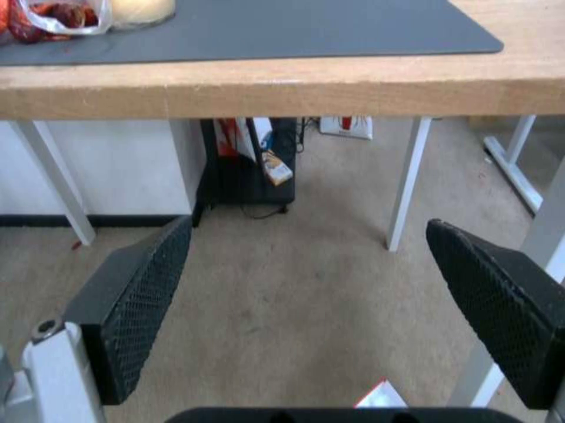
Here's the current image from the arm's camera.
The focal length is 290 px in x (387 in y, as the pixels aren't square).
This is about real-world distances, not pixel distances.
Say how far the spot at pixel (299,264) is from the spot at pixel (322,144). 0.68 m
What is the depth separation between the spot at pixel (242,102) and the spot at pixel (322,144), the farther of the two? 1.37 m
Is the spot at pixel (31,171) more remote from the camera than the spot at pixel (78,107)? Yep
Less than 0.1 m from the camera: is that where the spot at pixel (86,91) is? Nope
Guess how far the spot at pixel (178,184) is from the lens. 1.10 m
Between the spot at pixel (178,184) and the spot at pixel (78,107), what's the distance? 0.92 m
